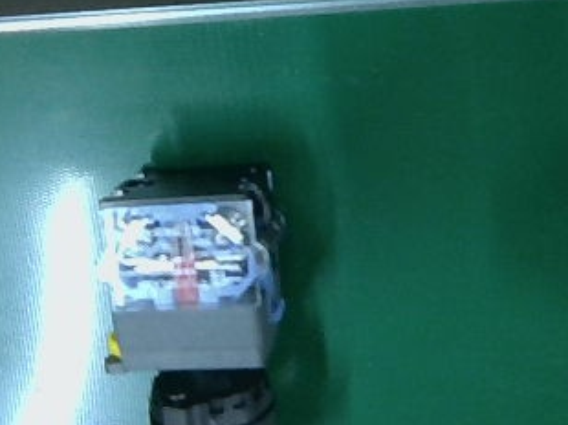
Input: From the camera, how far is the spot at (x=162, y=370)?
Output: about 19.6cm
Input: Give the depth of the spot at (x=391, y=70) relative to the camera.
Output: about 19.1cm
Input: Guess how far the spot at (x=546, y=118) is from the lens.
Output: about 19.1cm
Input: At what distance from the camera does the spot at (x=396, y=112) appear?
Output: about 19.4cm
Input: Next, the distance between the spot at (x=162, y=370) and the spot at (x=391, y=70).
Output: about 8.5cm
